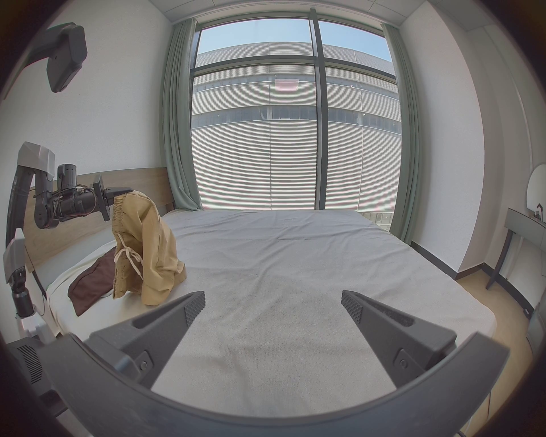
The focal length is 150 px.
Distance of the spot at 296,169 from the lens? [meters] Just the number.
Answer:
1.50
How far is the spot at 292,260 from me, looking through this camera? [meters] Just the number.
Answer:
0.61
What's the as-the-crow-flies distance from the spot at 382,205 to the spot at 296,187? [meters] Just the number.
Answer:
1.02
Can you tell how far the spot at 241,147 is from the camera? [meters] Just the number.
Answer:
1.42
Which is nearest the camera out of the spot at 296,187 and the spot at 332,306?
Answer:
spot at 332,306
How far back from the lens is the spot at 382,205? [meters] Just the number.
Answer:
1.43
